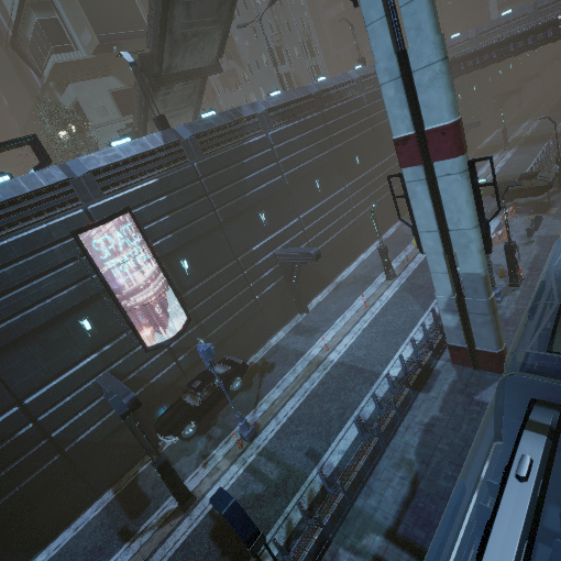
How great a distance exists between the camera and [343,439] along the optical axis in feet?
48.2

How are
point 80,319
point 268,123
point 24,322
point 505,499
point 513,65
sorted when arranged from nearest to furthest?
1. point 505,499
2. point 24,322
3. point 80,319
4. point 268,123
5. point 513,65

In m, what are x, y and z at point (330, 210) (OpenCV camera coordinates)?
(3.90, -5.48, 26.84)

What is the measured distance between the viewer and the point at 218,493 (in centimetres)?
784

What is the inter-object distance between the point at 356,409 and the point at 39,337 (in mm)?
13882

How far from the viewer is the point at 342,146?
89.7 feet

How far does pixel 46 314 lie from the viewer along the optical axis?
15251 mm

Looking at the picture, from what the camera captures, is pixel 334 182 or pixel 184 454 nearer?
pixel 184 454

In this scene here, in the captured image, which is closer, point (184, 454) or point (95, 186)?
point (95, 186)

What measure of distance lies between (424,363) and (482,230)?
6.48 m

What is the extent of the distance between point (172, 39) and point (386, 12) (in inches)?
570

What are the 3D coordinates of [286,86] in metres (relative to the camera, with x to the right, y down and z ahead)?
(0.77, -23.93, 41.67)

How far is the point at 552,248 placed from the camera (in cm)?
2023

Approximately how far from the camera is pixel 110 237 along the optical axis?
16630 millimetres

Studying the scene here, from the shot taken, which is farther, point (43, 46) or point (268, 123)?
point (43, 46)

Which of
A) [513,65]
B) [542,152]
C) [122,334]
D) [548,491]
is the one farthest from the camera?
[513,65]

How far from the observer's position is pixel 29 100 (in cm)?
4062

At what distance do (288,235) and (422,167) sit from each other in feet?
42.9

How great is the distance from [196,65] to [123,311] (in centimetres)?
1658

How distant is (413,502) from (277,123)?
71.6ft

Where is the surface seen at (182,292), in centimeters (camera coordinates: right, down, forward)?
(-538, 56, 1961)

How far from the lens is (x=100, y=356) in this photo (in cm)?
1674

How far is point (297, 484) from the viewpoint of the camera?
13.8 meters
